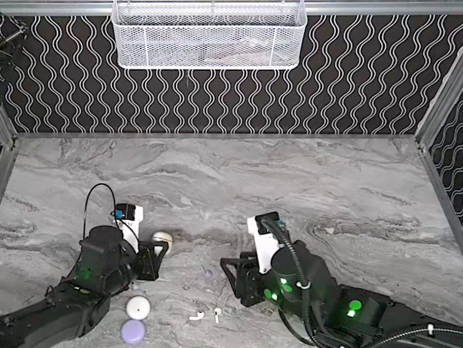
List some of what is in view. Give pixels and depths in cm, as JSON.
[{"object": "white wire mesh basket", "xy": [244, 36], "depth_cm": 96.7}, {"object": "purple round earbud case", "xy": [133, 330], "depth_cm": 87.4}]
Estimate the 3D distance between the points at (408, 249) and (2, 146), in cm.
110.6
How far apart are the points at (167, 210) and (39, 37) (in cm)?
51.3
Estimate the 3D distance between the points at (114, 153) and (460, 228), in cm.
91.9
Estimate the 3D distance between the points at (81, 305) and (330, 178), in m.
0.747
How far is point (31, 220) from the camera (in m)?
1.055
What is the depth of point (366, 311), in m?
0.569
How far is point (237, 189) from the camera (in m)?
1.118
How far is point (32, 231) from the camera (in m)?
1.039
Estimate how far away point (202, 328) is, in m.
0.893
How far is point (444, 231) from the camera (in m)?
1.035
